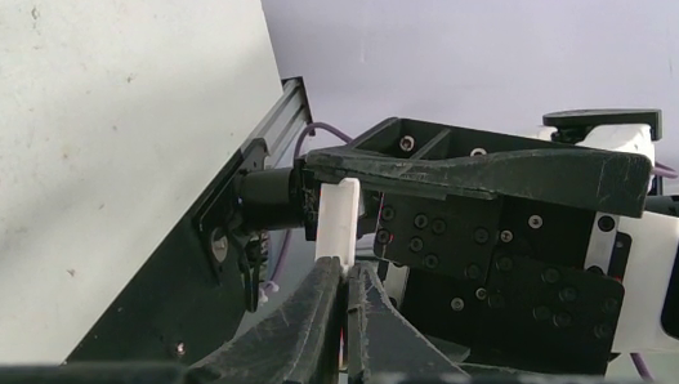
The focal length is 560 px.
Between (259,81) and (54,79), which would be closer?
(54,79)

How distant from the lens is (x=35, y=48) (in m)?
0.327

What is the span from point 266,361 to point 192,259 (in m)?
0.410

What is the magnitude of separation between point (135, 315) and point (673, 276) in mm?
329

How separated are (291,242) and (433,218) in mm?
494

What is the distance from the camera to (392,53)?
30.82 inches

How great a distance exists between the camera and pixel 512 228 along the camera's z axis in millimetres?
225

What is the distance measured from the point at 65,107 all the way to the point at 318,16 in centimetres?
48.8

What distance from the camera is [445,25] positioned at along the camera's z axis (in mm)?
753

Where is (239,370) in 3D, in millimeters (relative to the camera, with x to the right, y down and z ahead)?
(-13, 24, 75)

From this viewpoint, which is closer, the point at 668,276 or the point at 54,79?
the point at 668,276

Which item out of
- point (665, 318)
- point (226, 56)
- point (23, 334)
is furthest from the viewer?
point (226, 56)

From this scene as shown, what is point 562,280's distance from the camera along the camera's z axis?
0.212 metres

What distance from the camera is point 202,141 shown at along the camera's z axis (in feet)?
1.701

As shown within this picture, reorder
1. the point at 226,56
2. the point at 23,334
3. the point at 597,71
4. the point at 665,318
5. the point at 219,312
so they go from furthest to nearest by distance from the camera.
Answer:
1. the point at 597,71
2. the point at 226,56
3. the point at 219,312
4. the point at 23,334
5. the point at 665,318

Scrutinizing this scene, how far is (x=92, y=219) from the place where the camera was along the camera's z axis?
358 millimetres

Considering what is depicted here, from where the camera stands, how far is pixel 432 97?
80.5 centimetres

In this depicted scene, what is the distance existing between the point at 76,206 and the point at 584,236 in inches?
11.32

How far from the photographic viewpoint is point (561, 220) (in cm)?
22.0

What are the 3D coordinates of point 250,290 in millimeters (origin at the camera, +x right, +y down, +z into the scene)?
(-89, 100, 568)

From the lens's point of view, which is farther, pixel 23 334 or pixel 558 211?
pixel 23 334

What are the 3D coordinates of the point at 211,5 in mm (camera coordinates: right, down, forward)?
(-126, -185, 566)

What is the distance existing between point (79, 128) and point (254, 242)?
26.2 centimetres
